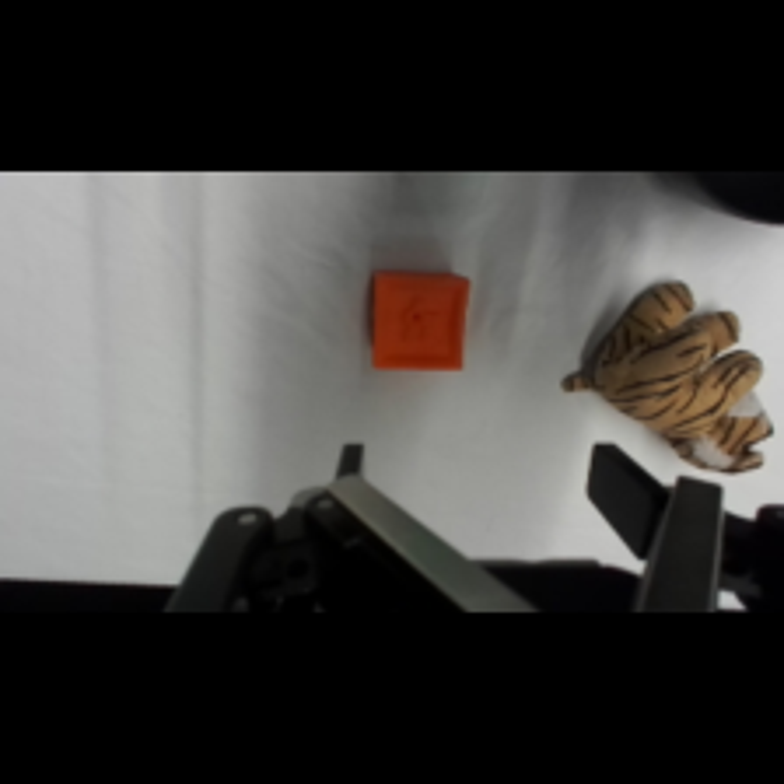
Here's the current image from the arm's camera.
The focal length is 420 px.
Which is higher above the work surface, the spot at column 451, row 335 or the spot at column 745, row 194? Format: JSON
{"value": "spot at column 451, row 335"}
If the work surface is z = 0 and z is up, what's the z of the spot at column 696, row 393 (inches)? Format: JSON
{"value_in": 2.4}
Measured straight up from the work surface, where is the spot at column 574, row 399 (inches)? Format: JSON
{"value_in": 0.0}
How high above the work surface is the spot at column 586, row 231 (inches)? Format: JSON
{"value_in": 0.0}
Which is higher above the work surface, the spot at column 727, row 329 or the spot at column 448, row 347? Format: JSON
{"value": "spot at column 448, row 347"}
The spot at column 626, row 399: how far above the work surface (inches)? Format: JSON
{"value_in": 1.7}
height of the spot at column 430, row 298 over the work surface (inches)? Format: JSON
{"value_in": 2.1}
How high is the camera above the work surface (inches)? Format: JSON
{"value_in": 11.9}
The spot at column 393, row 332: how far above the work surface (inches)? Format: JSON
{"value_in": 2.0}
